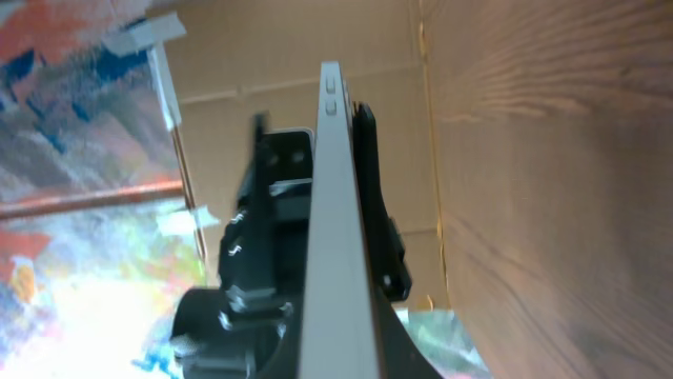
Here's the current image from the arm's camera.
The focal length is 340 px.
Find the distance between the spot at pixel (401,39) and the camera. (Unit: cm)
73.0
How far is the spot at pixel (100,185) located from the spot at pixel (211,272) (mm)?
343
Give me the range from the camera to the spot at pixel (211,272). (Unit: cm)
85.2
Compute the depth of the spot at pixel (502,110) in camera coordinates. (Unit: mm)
418
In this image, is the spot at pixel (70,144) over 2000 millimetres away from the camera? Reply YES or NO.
NO.
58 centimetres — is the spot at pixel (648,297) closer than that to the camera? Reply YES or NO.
YES.
